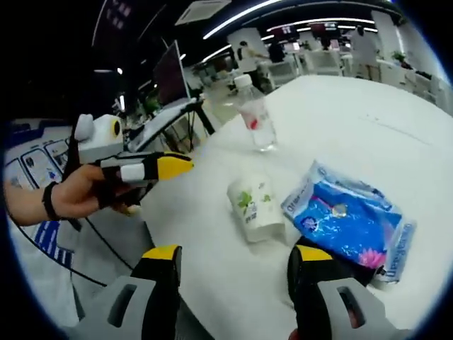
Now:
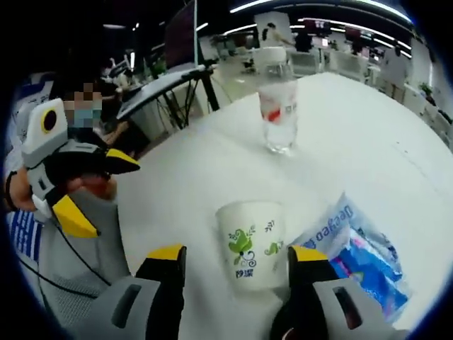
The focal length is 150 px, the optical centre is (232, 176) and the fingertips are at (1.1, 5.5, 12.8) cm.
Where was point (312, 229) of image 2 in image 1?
[297, 190]
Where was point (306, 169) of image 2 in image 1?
[288, 156]
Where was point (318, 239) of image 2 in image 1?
[302, 192]
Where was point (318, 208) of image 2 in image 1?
[301, 178]
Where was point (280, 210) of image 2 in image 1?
[268, 179]
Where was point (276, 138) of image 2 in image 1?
[260, 140]
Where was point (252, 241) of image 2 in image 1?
[251, 196]
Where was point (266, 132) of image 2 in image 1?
[253, 138]
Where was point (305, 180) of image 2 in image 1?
[288, 163]
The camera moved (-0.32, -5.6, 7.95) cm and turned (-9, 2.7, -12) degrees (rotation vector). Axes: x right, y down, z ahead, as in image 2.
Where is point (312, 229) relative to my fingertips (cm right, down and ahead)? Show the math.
Match in image 1: (297, 190)
Lens distortion: too large to triangulate
Estimated depth ≈ 14.8 cm
Right of the camera ≈ 9.2 cm
Down from the camera ≈ 6.1 cm
From the fingertips = (right, down, depth) − fingertips = (9.2, 6.1, 14.8) − (1.1, 5.5, 12.8) = (8.1, 0.6, 2.0) cm
Between the fingers? no
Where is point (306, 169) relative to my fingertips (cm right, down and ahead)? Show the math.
Match in image 1: (288, 156)
Lens distortion: small
Corrected for the turn = (288, 156) rotated by (9, -2.7, 12) degrees = (287, 144)
Disparity in y = 144 − 169 = -25 px
Pixels from centre = 144 − 176 = -32 px
Depth = (focal length × move down − pixels from centre × move ahead) / disparity = (150 × (-5.6) − (-32) × 7.95) / (-25) = (-840 − (-254.4)) / (-25) = -585.6 / (-25) = 23.4 cm
Right of the camera ≈ 12.4 cm
Down from the camera ≈ -1.2 cm
From the fingertips = (right, down, depth) − fingertips = (12.4, -1.2, 23.4) − (1.1, 5.5, 12.8) = (11.3, -6.7, 10.6) cm
Between the fingers? no
